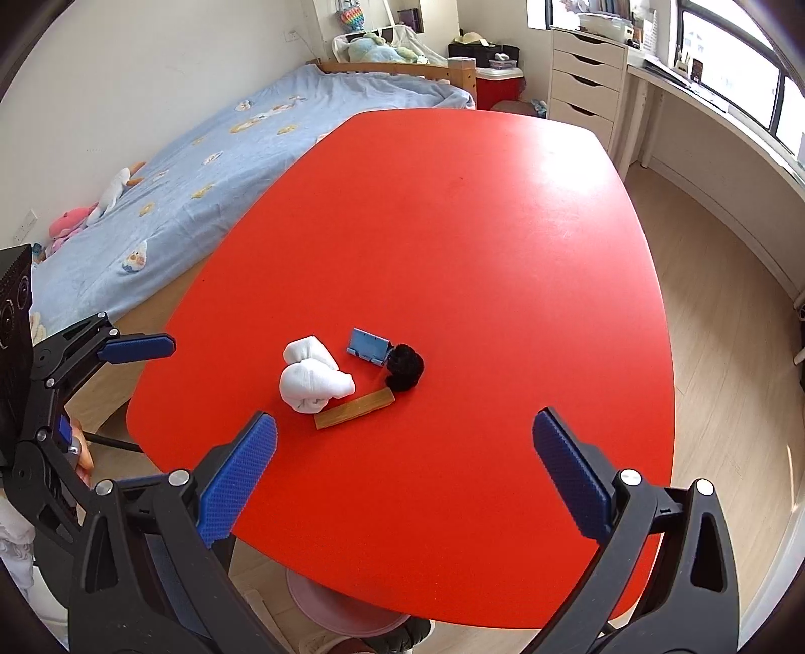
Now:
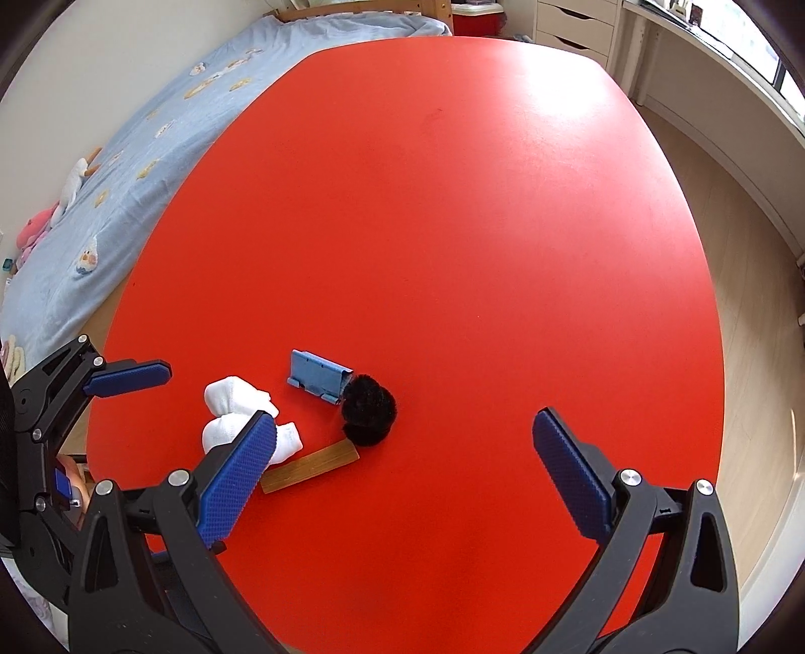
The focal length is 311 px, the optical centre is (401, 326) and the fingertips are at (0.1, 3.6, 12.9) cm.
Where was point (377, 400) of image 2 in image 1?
[412, 358]
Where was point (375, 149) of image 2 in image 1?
[410, 202]
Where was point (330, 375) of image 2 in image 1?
[379, 345]
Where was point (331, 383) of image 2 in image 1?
[379, 351]
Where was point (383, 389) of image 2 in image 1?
[416, 353]
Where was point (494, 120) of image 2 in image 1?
[505, 186]
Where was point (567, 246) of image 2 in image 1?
[551, 282]
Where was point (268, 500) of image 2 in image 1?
[319, 435]
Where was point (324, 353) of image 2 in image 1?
[375, 331]
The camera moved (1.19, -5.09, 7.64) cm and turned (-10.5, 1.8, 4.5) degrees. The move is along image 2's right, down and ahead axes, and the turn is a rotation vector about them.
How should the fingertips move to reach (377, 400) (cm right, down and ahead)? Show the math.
In image 1: (412, 358)
Lens distortion: small
Without the rotation = (412, 358) rotated by (10.5, -1.8, -4.5) degrees = (402, 300)
Parallax in y = 300 - 400 = -100 px
Pixels from centre = 300 - 326 = -26 px
Depth = (focal length * move down - pixels from centre * move ahead) / parallax = (311 * (-5.09) - (-26) * 7.64) / (-100) = (-1582.99 - (-198.64)) / (-100) = -1384.35 / (-100) = 13.8 cm
Right of the camera = (x - centre x) * depth / focal length = (377 - 401) * 13.8 / 311 = -1.1 cm
Down from the camera = (y - centre y) * depth / focal length = (400 - 326) * 13.8 / 311 = 3.3 cm
From the fingertips = (right, down, depth) - fingertips = (-1.1, 3.3, 13.8) - (0.1, 3.6, 12.9) = (-1.2, -0.3, 0.9) cm
Between the fingers? maybe
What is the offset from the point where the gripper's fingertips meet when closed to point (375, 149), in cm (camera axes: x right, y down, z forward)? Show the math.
In image 1: (410, 202)
Lens distortion: too large to triangulate
Estimated depth ~ 22.6 cm
Right of the camera ~ -2.1 cm
Down from the camera ~ -14.7 cm
From the fingertips = (right, down, depth) - fingertips = (-2.1, -14.7, 22.6) - (0.1, 3.6, 12.9) = (-2.2, -18.3, 9.7) cm
Between the fingers? no
